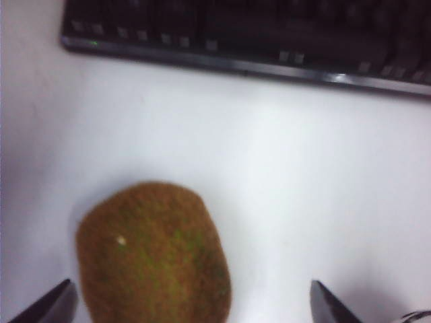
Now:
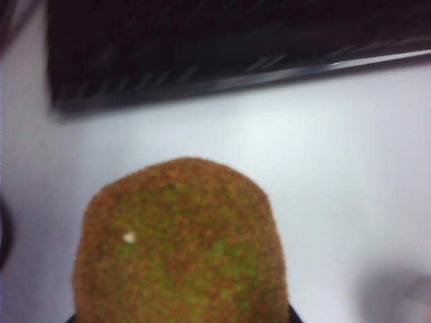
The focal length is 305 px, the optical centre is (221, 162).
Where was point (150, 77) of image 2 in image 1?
[171, 36]
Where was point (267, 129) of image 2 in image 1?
[269, 122]
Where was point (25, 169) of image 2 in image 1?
[15, 93]
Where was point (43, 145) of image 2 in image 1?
[40, 74]
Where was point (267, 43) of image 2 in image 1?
[294, 38]
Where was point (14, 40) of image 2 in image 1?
out of view
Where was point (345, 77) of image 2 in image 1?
[353, 95]
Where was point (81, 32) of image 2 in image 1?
out of view
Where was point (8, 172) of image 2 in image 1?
out of view
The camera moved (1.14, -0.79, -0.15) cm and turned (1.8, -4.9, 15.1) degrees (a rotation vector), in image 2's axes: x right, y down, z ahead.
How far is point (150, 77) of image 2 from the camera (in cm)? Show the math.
In image 1: (171, 36)
Lens distortion: small
Corrected for the turn = (171, 36) rotated by (-1.8, 4.9, -15.1) degrees = (169, 62)
Parallax in x = 169 - 150 = 19 px
Pixels from centre = 169 - 221 = -52 px
Depth = (focal length · move right - pixels from centre · move ahead) / parallax = (305 · 1.14 - (-52) · (-0.15)) / 19 = (347.7 - 7.8) / 19 = 339.9 / 19 = 17.9 cm
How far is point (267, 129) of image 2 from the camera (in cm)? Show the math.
In image 1: (269, 122)
Lens distortion: small
Corrected for the turn = (269, 122) rotated by (-1.8, 4.9, -15.1) degrees = (285, 116)
Parallax in x = 285 - 267 = 18 px
Pixels from centre = 285 - 221 = 64 px
Depth = (focal length · move right - pixels from centre · move ahead) / parallax = (305 · 1.14 - 64 · (-0.15)) / 18 = (347.7 - (-9.6)) / 18 = 357.3 / 18 = 19.9 cm
